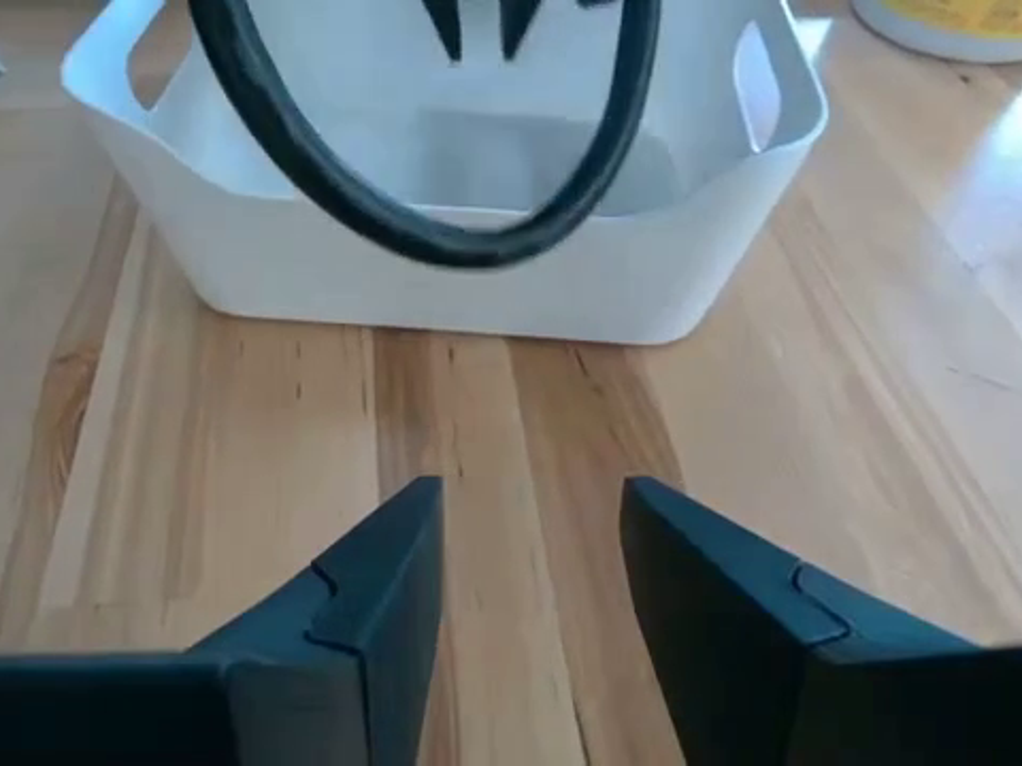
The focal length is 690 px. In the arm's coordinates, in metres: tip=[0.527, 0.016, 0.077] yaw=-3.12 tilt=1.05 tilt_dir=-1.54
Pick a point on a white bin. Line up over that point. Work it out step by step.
White bin: pixel (467, 135)
Where the gripper would land: (525, 665)
Offset right in the image ≈ -0.017 m
Offset up in the image ≈ 0.213 m
Image right, in the arm's axes = (cos(yaw), sin(yaw)) = (cos(-3.12), sin(-3.12)) = (-1.000, -0.022)
Image up, in the arm's axes = (-sin(yaw), cos(yaw)) = (0.022, -1.000)
Move = offset right × image right + offset up × image up = -0.017 × (-1.000, -0.022) + 0.213 × (0.022, -1.000) = (0.022, -0.213) m
Goal = tip + move = (0.527, 0.016) + (0.022, -0.213) = (0.549, -0.197) m
Distance to move = √(0.022² + (-0.213)²) = 0.214 m
Lined up before moving (within 0.02 m)? 0.214 ≥ 0.02, so no
